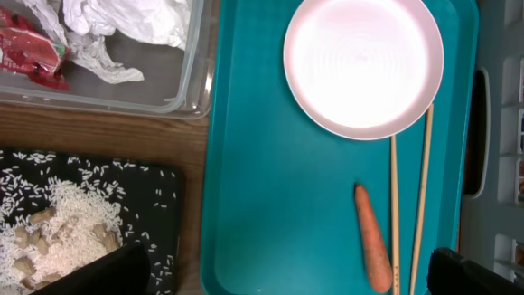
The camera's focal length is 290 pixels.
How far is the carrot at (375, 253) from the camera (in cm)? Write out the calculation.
Actual size ≈ 12.5 cm
Opposite edges: (361, 185), (383, 292)
Size in pixels = √((383 - 361)² + (292 - 185)²) = 109 px
Depth = focal length · actual size / size in pixels = 290 · 12.5 / 109 = 33.3 cm
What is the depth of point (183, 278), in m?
0.345
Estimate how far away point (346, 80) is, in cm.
34.5
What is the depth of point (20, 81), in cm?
31.1
